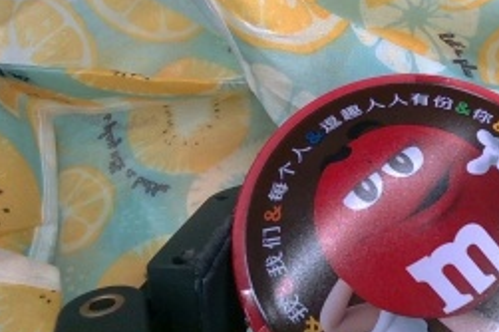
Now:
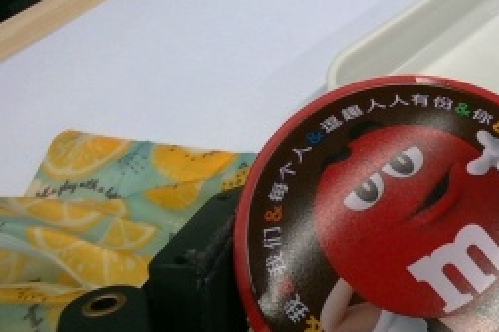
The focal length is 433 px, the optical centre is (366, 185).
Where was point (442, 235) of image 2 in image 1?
moved
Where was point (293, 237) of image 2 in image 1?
moved
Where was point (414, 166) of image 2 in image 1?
moved
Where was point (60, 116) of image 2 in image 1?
out of view
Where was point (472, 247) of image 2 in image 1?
moved
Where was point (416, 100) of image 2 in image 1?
moved
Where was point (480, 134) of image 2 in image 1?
moved
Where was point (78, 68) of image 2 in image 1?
out of view
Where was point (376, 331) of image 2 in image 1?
moved
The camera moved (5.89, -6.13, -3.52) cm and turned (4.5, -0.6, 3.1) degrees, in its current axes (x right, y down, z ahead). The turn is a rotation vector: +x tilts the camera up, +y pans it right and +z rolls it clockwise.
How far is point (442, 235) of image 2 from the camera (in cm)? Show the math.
Match in image 1: it moved, so can't triangulate
Estimated depth ≈ 7.7 cm
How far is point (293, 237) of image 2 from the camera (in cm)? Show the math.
Match in image 1: it moved, so can't triangulate
Estimated depth ≈ 7.6 cm
